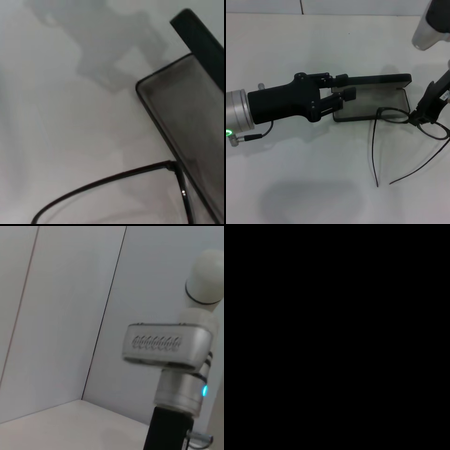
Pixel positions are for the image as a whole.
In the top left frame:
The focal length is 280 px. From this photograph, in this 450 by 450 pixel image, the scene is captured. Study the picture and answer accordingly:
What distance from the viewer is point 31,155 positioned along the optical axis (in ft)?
0.874

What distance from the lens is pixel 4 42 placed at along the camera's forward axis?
317mm

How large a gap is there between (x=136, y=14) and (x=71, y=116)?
0.410 feet

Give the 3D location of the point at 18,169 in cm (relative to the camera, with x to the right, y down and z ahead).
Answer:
(-8.5, 5.3, 26.5)

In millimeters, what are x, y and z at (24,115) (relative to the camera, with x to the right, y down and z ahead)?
(-85, 3, 281)

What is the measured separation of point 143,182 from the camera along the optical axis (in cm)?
24.2

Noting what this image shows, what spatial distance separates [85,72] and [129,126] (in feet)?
0.240

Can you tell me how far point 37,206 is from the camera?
251 mm

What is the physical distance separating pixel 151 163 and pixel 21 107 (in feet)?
0.456

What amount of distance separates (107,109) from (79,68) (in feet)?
0.180

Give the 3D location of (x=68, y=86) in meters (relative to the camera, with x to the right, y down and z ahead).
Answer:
(-0.043, -0.025, 0.281)

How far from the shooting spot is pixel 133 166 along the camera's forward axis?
0.244m

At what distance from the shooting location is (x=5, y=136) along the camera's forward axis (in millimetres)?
279

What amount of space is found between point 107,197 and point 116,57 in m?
0.134

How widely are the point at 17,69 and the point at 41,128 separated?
74 millimetres

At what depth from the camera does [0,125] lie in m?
0.284

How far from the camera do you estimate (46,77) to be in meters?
0.290

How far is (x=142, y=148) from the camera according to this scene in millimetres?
247
